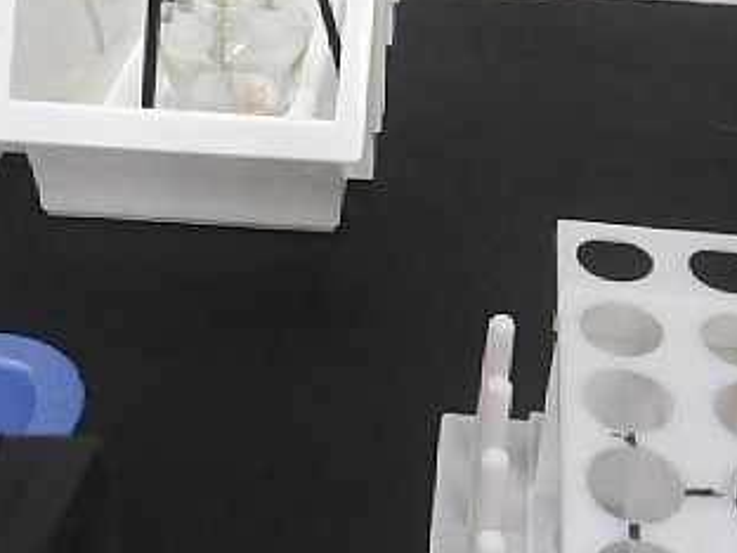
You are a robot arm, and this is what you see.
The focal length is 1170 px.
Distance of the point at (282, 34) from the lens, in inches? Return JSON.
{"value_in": 22.0}
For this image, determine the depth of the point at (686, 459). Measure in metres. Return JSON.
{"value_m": 0.290}
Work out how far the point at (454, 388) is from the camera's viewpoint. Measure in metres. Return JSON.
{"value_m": 0.445}
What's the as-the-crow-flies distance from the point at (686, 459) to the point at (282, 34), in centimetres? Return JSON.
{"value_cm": 33.6}
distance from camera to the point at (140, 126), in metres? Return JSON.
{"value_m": 0.466}
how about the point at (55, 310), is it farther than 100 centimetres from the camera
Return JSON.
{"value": false}
